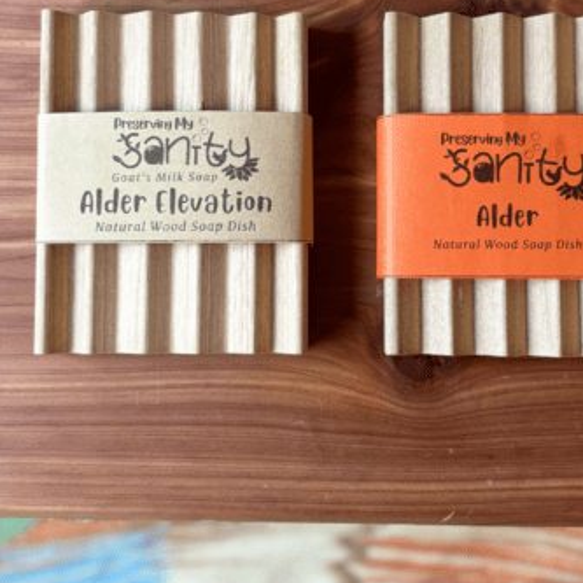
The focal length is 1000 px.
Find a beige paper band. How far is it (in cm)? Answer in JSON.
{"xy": [174, 177], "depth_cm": 30.5}
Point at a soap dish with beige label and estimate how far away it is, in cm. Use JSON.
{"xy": [172, 182], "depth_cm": 30.5}
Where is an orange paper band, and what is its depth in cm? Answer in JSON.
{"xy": [498, 196], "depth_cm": 30.6}
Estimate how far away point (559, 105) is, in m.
0.31
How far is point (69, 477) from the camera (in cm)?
31.4
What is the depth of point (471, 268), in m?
0.30
